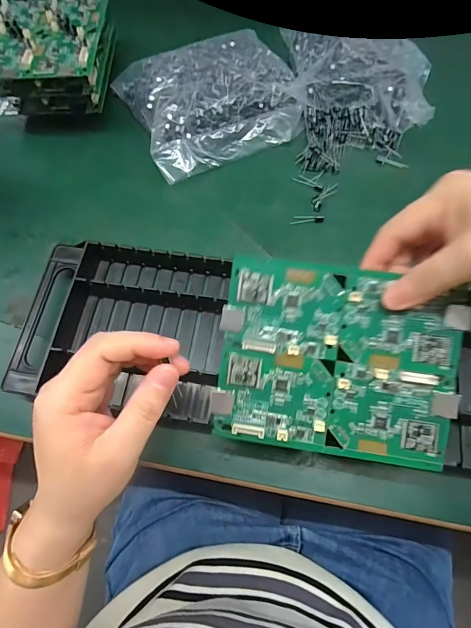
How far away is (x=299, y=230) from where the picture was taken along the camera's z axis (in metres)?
0.357

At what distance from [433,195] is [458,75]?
2.989 feet

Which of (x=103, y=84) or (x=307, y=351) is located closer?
(x=307, y=351)

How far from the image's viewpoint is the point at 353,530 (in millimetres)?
402

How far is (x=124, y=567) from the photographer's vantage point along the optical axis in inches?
15.99

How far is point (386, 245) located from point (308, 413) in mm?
114

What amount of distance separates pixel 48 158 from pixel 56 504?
0.369m

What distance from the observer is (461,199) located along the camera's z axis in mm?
192

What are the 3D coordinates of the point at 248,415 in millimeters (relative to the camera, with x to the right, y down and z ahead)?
(9, 65, 237)

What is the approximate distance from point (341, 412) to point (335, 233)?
18.9 centimetres

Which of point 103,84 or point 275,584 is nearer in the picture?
point 275,584

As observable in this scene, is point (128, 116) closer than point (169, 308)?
No

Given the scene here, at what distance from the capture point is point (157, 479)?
0.460 meters

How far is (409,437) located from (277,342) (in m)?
0.099

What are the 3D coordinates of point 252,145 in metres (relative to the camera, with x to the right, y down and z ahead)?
(0.018, -0.176, 0.388)

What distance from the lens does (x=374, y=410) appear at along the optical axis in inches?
9.07

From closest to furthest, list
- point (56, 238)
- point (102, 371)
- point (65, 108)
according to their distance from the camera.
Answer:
point (102, 371) → point (56, 238) → point (65, 108)

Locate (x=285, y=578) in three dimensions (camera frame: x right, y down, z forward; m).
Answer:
(0.045, 0.240, 0.335)

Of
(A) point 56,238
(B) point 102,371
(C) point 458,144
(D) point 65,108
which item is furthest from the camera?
(C) point 458,144

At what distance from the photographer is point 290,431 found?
23.5 centimetres

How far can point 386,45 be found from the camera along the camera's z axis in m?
0.399

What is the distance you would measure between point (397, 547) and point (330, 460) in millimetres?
190

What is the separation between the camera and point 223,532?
0.377 meters
